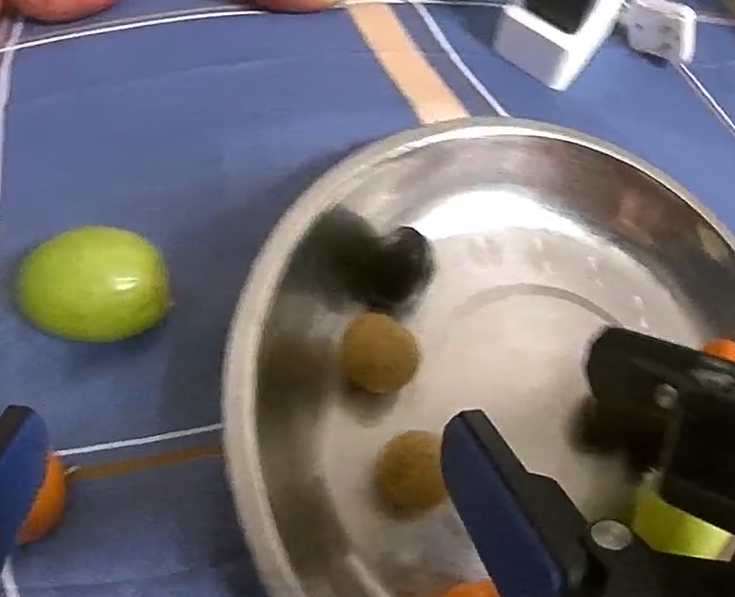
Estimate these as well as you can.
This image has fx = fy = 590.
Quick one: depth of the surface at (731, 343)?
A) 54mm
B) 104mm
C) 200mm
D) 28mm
C
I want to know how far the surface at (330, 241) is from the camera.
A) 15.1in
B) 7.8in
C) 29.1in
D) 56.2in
B
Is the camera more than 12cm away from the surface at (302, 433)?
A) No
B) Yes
B
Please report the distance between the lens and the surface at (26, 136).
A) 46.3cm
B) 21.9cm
B
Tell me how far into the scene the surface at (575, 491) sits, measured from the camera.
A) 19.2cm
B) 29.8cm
A
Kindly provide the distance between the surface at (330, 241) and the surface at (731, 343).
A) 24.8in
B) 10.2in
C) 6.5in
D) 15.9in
C
